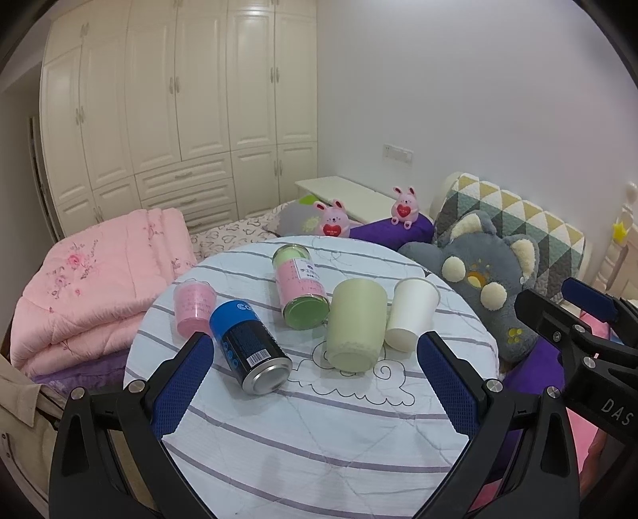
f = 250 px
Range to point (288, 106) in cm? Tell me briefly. I'd estimate 174 cm.
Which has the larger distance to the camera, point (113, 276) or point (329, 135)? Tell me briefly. The more distant is point (329, 135).
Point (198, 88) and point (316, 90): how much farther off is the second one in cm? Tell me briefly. Depth difference is 44 cm.
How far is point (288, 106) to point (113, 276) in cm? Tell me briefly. Around 179 cm, point to point.
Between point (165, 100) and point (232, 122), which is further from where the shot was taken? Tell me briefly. It's point (232, 122).
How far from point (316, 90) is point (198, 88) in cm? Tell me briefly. 99 cm
